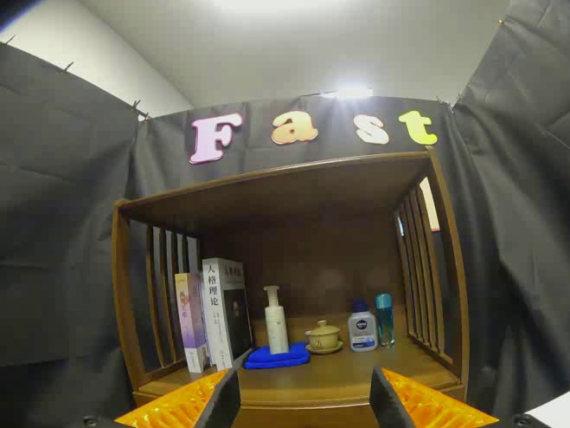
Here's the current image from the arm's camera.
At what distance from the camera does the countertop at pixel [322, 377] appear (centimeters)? 41.0 cm
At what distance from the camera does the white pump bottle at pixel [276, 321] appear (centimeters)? 58.5 cm
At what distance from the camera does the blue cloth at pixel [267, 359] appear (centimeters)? 50.3 cm
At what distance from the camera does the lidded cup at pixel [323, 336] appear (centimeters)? 56.1 cm
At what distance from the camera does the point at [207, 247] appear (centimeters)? 78.7 cm
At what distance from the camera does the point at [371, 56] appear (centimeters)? 250.6 cm
